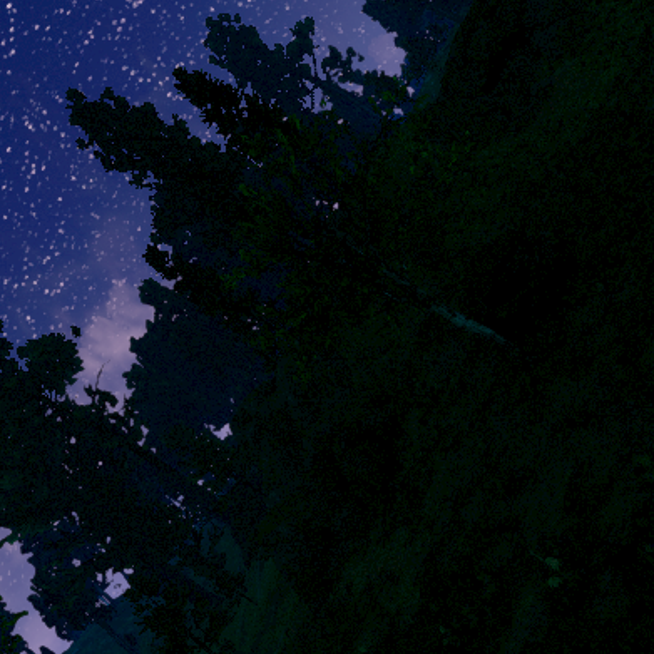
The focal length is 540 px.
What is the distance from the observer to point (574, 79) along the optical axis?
23988 mm

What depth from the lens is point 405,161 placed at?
3220 cm

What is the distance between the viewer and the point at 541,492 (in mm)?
12255

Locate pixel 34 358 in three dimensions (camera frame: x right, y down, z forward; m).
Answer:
(-37.49, 4.01, 67.08)

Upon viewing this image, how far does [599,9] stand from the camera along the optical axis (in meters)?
24.8

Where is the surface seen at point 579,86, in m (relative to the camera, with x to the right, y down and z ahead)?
(10.99, -10.57, 23.59)

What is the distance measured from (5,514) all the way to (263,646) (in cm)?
5243

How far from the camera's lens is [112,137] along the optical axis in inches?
2510

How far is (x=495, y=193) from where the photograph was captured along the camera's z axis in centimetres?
2683

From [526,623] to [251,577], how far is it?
66.3 meters

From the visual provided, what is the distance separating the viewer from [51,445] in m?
78.8

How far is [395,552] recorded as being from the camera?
20.9m

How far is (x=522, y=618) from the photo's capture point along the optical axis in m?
10.2

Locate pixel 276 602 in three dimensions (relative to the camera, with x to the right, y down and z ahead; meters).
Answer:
(-4.12, 21.92, 43.02)
